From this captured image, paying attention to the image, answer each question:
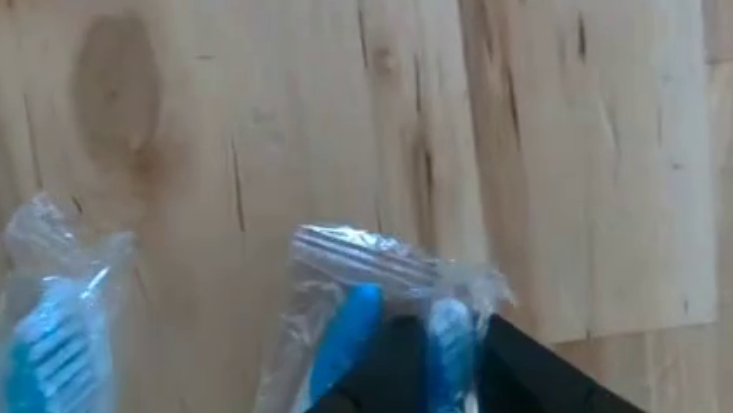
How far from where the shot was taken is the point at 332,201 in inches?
4.18

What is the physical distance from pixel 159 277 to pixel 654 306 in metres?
0.095

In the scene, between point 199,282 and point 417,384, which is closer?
point 417,384

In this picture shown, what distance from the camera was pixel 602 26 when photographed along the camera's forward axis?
10.0 centimetres

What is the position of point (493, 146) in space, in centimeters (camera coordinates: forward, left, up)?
(10.3, -2.4, 1.1)

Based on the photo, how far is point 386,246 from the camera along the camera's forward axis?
0.344 feet

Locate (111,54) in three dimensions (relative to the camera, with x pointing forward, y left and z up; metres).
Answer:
(0.107, 0.047, 0.028)

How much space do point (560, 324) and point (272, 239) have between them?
5.8cm

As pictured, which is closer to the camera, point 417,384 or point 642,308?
point 417,384

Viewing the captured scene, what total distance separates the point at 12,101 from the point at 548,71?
0.323ft

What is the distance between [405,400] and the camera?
69 millimetres

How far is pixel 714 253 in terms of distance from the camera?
0.101 m

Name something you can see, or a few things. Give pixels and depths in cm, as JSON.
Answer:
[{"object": "blue toothbrush", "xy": [439, 381], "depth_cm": 9.0}]

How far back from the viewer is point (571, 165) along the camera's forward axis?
102 millimetres

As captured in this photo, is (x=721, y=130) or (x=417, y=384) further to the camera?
(x=721, y=130)

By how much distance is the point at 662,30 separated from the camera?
0.099 metres

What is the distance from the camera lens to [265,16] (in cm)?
10.4

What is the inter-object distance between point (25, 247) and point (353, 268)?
60 millimetres
